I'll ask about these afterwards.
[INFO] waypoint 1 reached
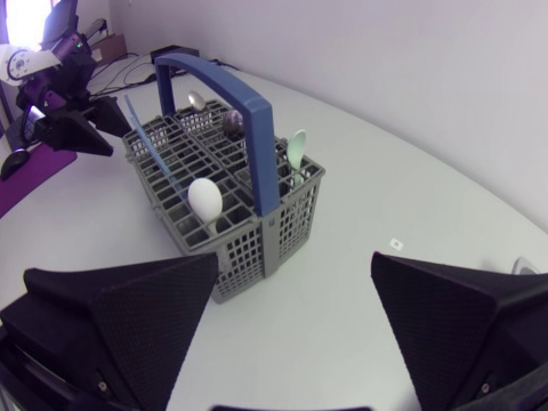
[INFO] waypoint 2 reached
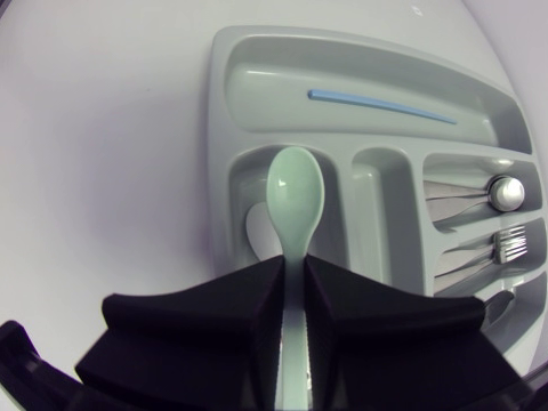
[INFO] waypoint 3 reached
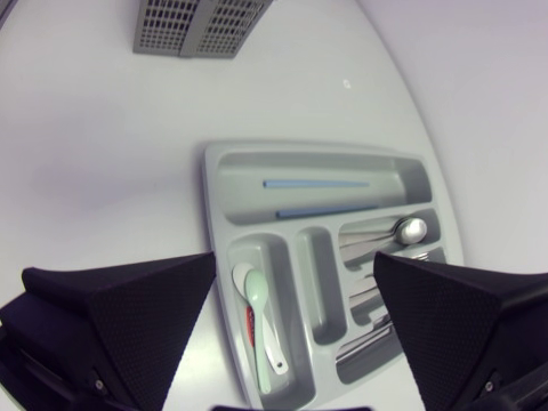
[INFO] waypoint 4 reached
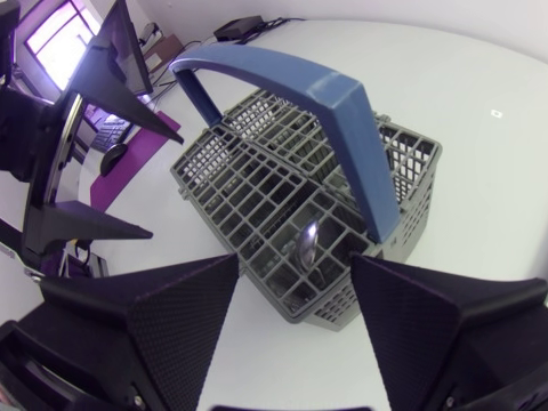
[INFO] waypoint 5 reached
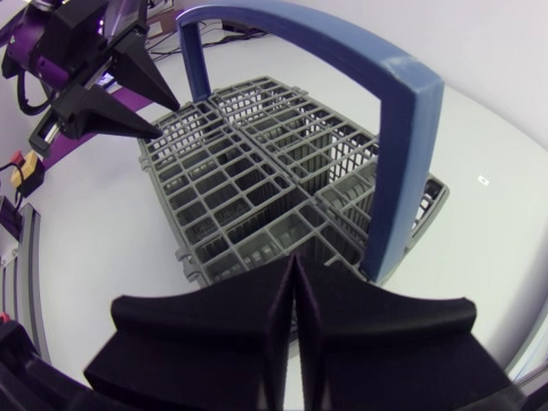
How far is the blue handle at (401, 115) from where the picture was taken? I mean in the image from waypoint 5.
Depth: 5.9 centimetres.
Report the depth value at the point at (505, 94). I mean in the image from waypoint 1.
It's roughly 28.5 centimetres from the lens.
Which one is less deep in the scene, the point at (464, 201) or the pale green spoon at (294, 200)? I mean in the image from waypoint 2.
The pale green spoon at (294, 200) is closer.
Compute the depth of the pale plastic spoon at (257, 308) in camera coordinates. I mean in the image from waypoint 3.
Looks like 24.7 centimetres.
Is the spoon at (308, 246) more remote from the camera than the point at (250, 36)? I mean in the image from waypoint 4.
No.
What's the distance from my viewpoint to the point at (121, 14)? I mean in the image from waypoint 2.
The camera is 15.7 centimetres from the point at (121, 14).
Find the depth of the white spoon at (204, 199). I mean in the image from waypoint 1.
Depth: 18.8 centimetres.
